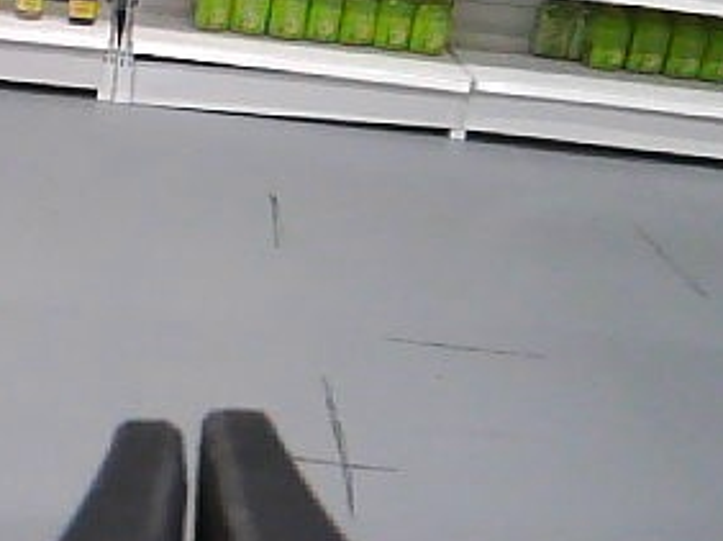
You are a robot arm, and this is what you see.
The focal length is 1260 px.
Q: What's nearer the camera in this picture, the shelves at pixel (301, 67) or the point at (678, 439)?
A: point at (678, 439)
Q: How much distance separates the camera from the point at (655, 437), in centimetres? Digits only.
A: 211.8
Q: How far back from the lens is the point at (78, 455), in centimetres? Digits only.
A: 175.0
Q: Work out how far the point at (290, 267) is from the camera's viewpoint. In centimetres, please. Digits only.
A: 244.8
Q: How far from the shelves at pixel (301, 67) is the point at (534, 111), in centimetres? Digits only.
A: 62.4
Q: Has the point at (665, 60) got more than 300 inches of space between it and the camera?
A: No
